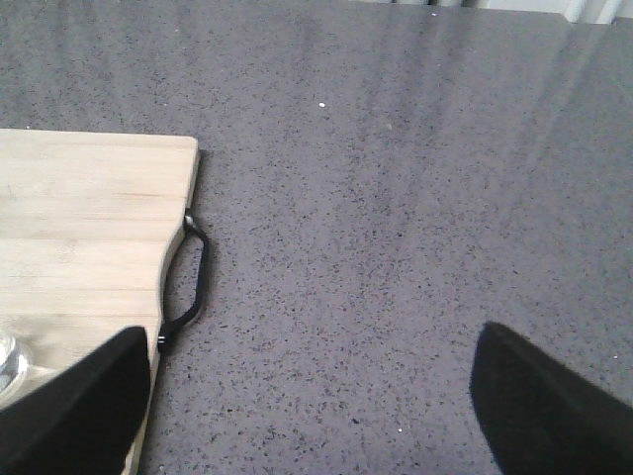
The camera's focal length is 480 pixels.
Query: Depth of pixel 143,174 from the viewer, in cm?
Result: Roughly 37.8cm from the viewpoint.
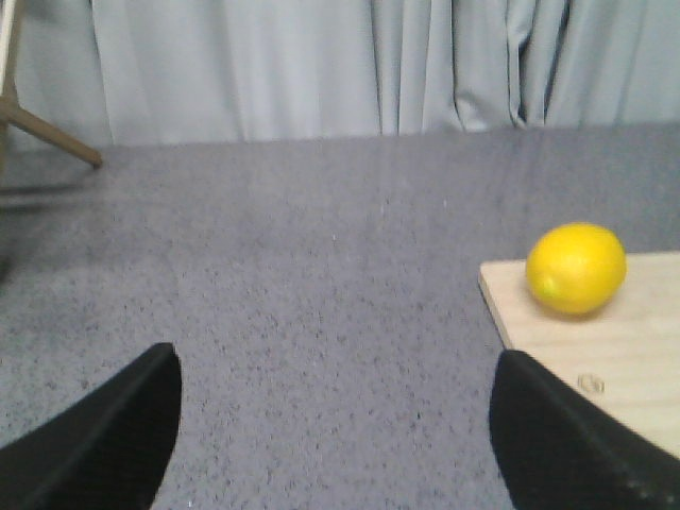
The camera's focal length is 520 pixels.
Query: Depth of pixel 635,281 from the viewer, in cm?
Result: Roughly 44.5cm from the viewpoint.
